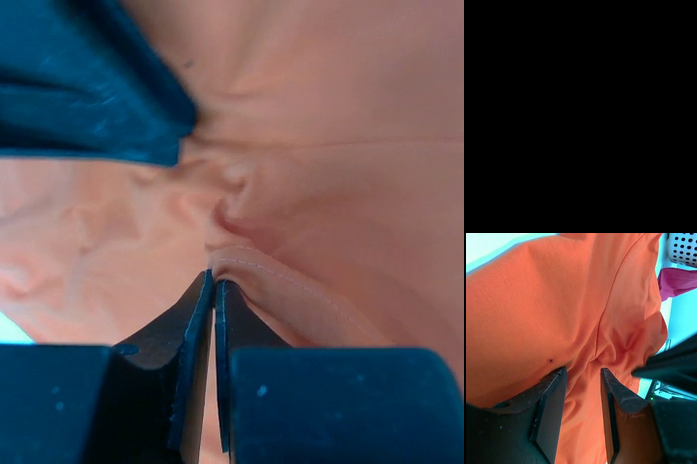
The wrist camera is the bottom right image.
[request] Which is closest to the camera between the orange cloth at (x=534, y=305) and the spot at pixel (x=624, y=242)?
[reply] The orange cloth at (x=534, y=305) is in front.
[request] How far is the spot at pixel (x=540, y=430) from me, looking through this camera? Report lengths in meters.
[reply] 0.080 m from the camera.
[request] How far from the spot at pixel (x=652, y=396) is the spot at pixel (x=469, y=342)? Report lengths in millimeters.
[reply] approx 638 mm
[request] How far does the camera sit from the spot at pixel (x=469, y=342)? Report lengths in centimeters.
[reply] I'd say 8.5 cm.
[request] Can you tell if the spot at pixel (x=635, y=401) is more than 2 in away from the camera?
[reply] Yes.
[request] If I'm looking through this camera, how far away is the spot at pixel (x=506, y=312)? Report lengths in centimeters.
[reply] Close to 9.7 cm.
